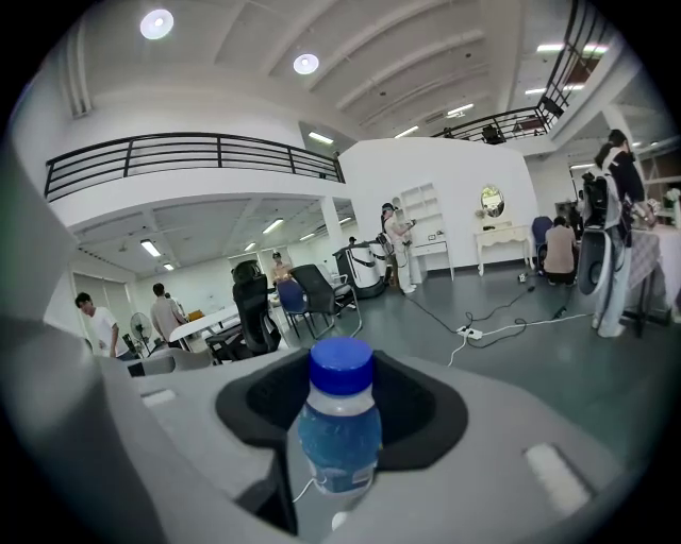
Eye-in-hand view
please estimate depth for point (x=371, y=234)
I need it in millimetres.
4080 mm
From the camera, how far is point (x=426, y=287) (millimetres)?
2758 mm
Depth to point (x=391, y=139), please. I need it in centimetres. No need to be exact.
306 cm
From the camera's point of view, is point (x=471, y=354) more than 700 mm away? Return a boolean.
true
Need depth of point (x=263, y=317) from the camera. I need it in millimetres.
1325 mm
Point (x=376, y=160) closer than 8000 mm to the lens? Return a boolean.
true
